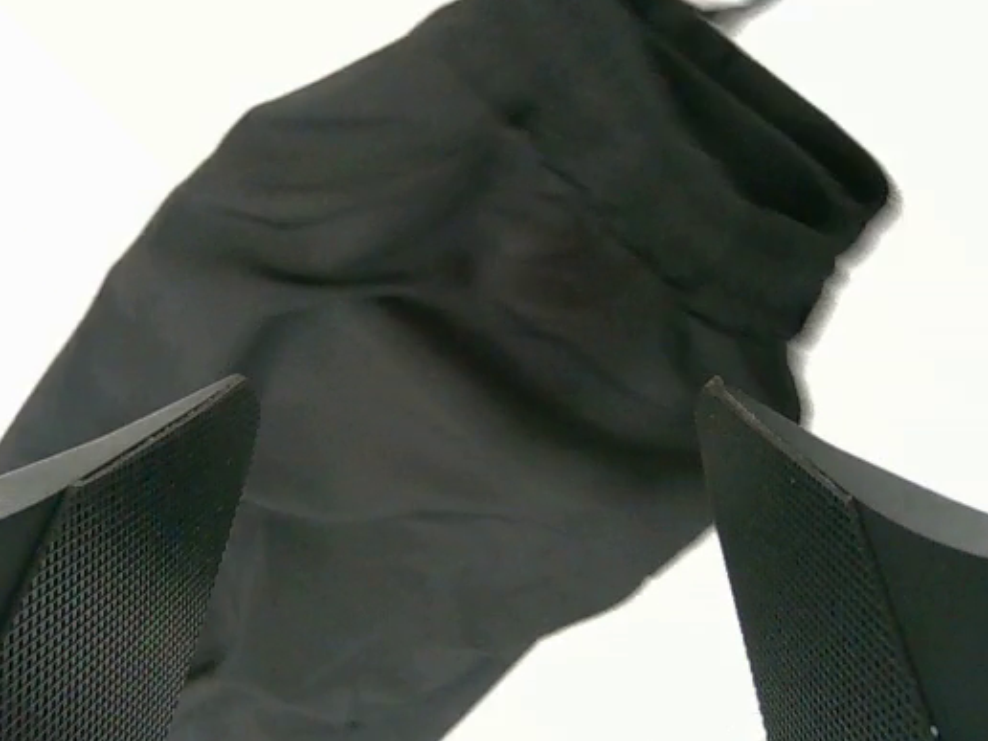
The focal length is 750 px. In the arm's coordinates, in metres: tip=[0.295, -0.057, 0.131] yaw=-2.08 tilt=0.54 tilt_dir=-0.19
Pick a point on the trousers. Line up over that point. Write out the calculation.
Trousers: pixel (506, 299)
Where the gripper would land: (554, 232)
Error right in the picture: about -0.016 m
Error up in the picture: about -0.024 m
Picture right, in the arm's axes = (cos(yaw), sin(yaw)) = (cos(-2.08), sin(-2.08)) = (-0.487, -0.873)
Picture up, in the arm's axes = (-sin(yaw), cos(yaw)) = (0.873, -0.487)
Move = error right * picture right + error up * picture up = -0.016 * (-0.487, -0.873) + (-0.024) * (0.873, -0.487) = (-0.013, 0.026) m
Target = tip + move = (0.295, -0.057) + (-0.013, 0.026) = (0.282, -0.031) m
Length of the move = sqrt((-0.013)^2 + 0.026^2) = 0.029 m
Lined up already (within 0.02 m)? 0.029 >= 0.02, so no
